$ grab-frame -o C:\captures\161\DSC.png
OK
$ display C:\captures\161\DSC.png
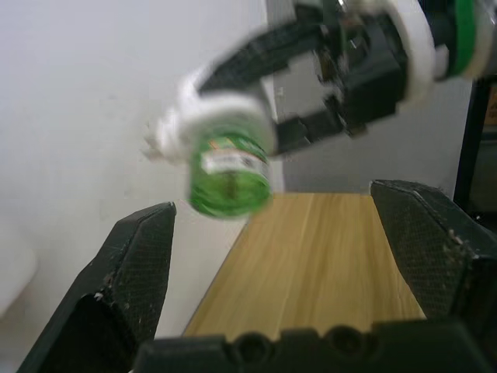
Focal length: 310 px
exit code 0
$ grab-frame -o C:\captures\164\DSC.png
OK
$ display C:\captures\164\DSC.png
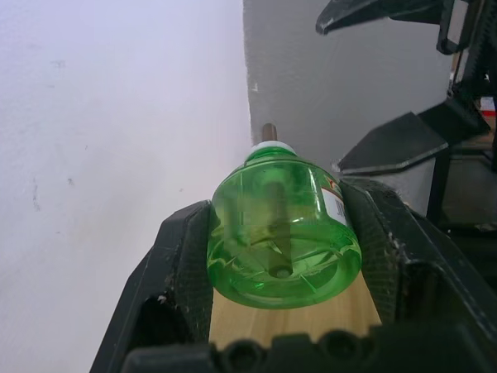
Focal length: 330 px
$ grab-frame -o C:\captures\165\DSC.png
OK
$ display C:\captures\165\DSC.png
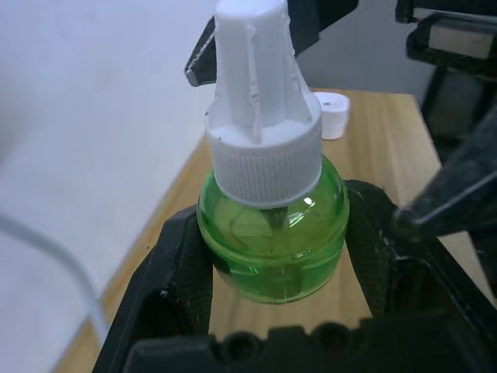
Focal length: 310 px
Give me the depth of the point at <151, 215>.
13.4 in.
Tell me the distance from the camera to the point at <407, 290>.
2.6 in.
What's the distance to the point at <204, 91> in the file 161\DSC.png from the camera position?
5.8 in.
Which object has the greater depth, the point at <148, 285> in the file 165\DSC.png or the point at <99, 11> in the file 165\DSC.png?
The point at <99, 11> in the file 165\DSC.png.
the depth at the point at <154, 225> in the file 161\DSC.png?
3.4 in.
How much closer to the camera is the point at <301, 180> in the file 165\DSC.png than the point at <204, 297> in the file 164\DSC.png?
0.8 in.
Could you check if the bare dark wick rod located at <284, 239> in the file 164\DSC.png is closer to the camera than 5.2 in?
Yes.
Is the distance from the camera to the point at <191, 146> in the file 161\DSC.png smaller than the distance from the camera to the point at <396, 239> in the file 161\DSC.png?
No.
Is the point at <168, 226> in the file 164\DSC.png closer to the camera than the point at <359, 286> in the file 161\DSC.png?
Yes.
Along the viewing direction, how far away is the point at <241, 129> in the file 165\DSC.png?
2.5 in.
